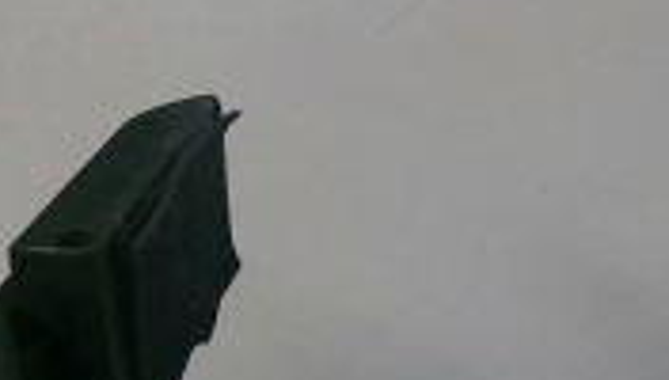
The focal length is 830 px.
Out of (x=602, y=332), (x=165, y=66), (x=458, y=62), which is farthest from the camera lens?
(x=165, y=66)

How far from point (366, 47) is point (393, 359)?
0.112m

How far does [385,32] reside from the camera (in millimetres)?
251

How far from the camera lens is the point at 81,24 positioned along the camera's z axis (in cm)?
29.1

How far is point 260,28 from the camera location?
0.872ft

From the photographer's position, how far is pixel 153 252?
0.254ft

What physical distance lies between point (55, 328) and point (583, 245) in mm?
128

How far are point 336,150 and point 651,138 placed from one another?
0.078m

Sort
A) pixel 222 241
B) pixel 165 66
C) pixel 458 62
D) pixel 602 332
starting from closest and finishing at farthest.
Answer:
pixel 222 241 → pixel 602 332 → pixel 458 62 → pixel 165 66

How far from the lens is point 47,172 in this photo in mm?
232

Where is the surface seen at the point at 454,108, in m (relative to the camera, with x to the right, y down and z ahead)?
(0.032, -0.022, 0.217)

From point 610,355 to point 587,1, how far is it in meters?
0.128

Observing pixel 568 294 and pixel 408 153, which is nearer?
pixel 568 294

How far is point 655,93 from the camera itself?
205 millimetres

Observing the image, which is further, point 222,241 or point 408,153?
point 408,153

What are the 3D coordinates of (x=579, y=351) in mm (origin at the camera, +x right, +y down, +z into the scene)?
(47, 31, 156)

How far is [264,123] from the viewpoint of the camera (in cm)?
22.9

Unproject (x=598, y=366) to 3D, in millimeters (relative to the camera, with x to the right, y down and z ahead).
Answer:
(49, 33, 153)

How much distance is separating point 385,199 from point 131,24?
5.25 inches

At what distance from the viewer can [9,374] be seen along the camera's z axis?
0.209 feet

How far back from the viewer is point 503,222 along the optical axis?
184 mm

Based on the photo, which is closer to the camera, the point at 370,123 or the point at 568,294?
the point at 568,294

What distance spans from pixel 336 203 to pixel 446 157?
0.097 feet
